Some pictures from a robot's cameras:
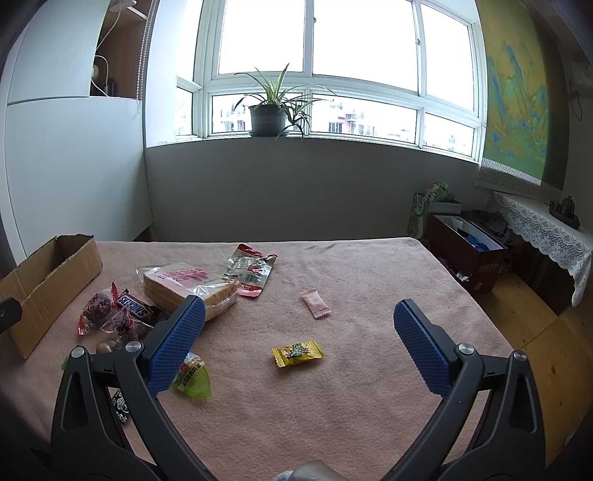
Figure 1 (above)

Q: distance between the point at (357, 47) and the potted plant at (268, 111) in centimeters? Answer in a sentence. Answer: My estimate is 119.0 cm.
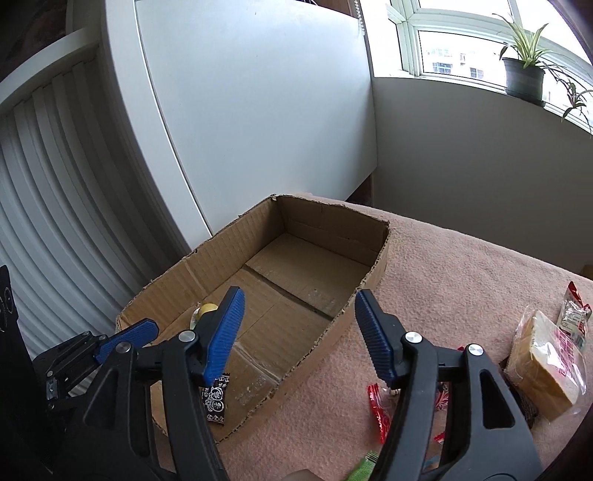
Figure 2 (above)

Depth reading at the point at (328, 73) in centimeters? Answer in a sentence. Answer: The point at (328, 73) sits about 40.8 cm away.
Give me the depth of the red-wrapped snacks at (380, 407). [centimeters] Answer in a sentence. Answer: The red-wrapped snacks at (380, 407) sit about 13.0 cm away.
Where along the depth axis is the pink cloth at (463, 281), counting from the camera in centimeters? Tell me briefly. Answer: About 20.4 cm.
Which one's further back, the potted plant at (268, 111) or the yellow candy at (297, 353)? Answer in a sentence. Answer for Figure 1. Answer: The potted plant is further.
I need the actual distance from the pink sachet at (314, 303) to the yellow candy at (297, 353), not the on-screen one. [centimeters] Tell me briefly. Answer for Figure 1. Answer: approx 8.6 cm
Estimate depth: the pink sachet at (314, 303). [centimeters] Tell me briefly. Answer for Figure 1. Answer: Roughly 27.7 cm.
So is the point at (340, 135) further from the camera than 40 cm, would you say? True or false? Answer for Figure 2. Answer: True.
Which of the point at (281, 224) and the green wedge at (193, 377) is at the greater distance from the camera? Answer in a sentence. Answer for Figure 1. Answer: The point at (281, 224) lies farther out.
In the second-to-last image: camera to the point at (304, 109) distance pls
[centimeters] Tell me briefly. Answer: Somewhere near 62.0 cm.
